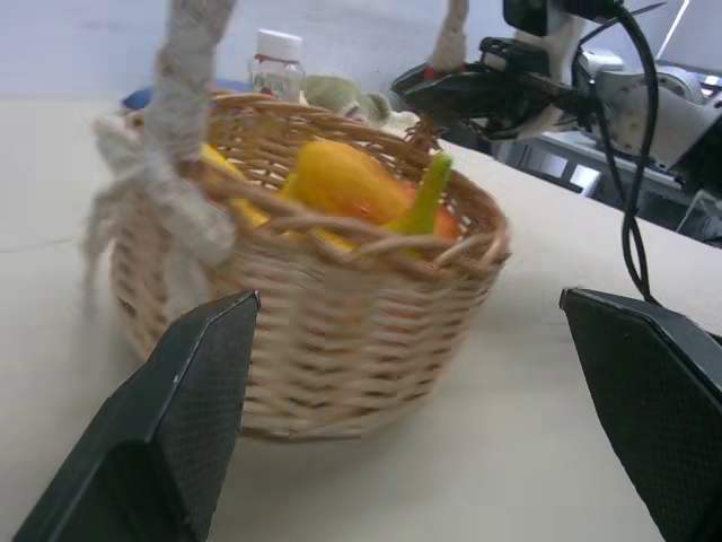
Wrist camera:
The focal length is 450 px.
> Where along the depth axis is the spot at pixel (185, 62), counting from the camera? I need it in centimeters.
Close to 13.0 centimeters.
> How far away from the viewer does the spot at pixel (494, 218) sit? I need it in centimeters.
22.8 centimeters from the camera.
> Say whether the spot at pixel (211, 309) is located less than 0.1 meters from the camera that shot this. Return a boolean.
True
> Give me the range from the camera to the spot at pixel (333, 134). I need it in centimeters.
The spot at pixel (333, 134) sits about 31.3 centimeters away.
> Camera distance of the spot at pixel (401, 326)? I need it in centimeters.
Maybe 17.2 centimeters.
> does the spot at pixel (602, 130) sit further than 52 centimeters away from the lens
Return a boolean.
False
